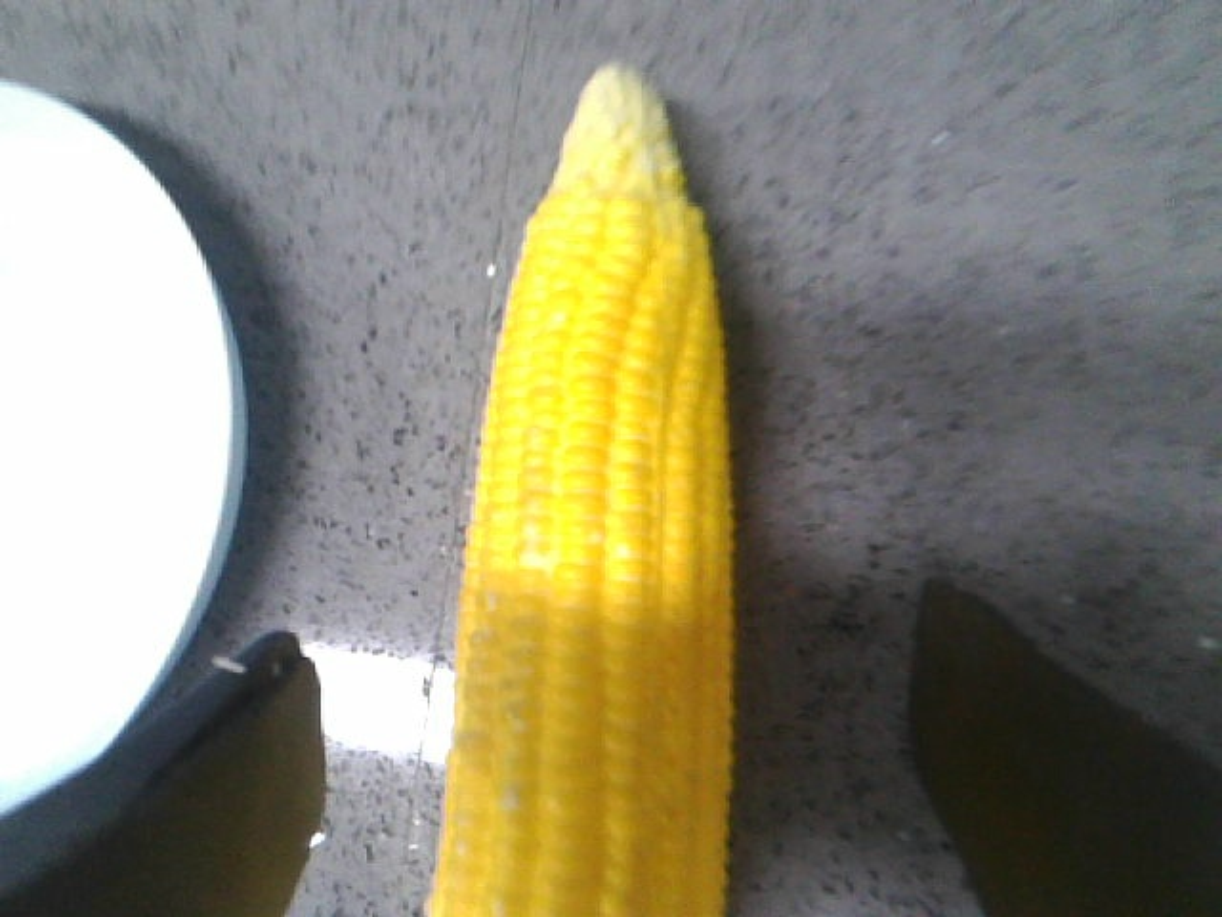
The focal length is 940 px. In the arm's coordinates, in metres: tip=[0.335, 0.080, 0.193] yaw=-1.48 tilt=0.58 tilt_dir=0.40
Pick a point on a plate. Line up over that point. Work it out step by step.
Plate: at (121, 377)
Going straight down, the gripper lands at: (666, 678)
Offset right in the image ~ -0.128 m
Offset up in the image ~ 0.065 m
Image right, in the arm's axes = (cos(yaw), sin(yaw)) = (cos(-1.48), sin(-1.48)) = (0.091, -0.996)
Image up, in the arm's axes = (-sin(yaw), cos(yaw)) = (0.996, 0.091)
Move = offset right * image right + offset up * image up = -0.128 * (0.091, -0.996) + 0.065 * (0.996, 0.091) = (0.053, 0.133) m
Target = tip + move = (0.335, 0.080) + (0.053, 0.133) = (0.388, 0.213) m
Distance to move = sqrt(0.053**2 + 0.133**2) = 0.143 m
Lined up to begin with (within 0.02 m)? 0.143 >= 0.02, so no
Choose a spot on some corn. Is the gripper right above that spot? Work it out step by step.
Corn: at (587, 782)
Going straight down, the gripper lands at: (666, 678)
Offset right in the image ~ -0.011 m
Offset up in the image ~ -0.015 m
Image right, in the arm's axes = (cos(yaw), sin(yaw)) = (cos(-1.48), sin(-1.48)) = (0.091, -0.996)
Image up, in the arm's axes = (-sin(yaw), cos(yaw)) = (0.996, 0.091)
Move = offset right * image right + offset up * image up = -0.011 * (0.091, -0.996) + (-0.015) * (0.996, 0.091) = (-0.016, 0.010) m
Target = tip + move = (0.335, 0.080) + (-0.016, 0.010) = (0.319, 0.090) m
Distance to move = sqrt((-0.016)**2 + 0.010**2) = 0.019 m
Lined up (within 0.02 m)? 0.019 < 0.02, so yes
